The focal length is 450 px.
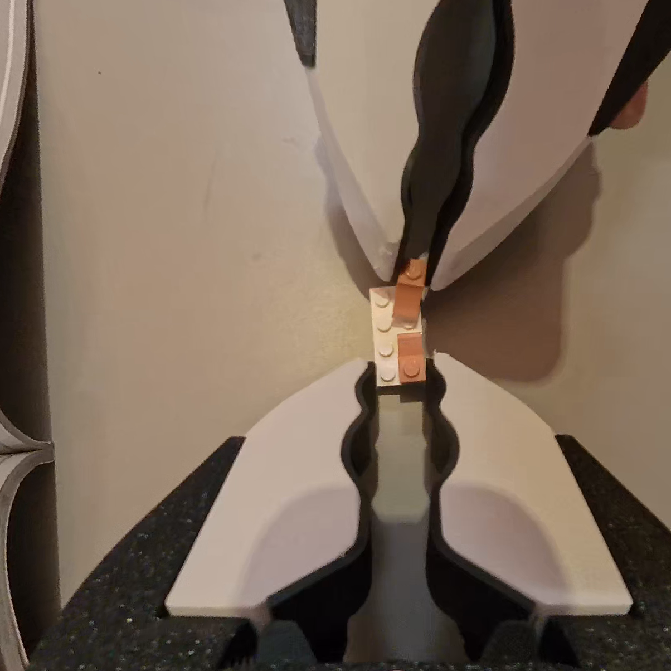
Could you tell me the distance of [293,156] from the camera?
0.175 m

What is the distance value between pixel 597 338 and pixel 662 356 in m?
0.024

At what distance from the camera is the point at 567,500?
7.1cm

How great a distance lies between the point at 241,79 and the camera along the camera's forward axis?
0.602 feet

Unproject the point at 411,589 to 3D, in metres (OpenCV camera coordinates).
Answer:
(0.026, 0.084, 0.135)

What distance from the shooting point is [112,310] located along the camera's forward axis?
6.63 inches

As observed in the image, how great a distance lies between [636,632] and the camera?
1.94 inches

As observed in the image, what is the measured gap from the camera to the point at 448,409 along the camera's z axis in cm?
9.7

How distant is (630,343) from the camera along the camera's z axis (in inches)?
5.69

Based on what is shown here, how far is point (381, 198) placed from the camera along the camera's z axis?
0.116 metres

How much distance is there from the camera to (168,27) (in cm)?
19.1

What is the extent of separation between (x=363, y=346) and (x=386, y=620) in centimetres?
9.1

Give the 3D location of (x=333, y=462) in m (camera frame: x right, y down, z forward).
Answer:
(0.000, 0.026, 0.086)

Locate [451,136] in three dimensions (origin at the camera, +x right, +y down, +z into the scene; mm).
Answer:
(44, -70, 169)
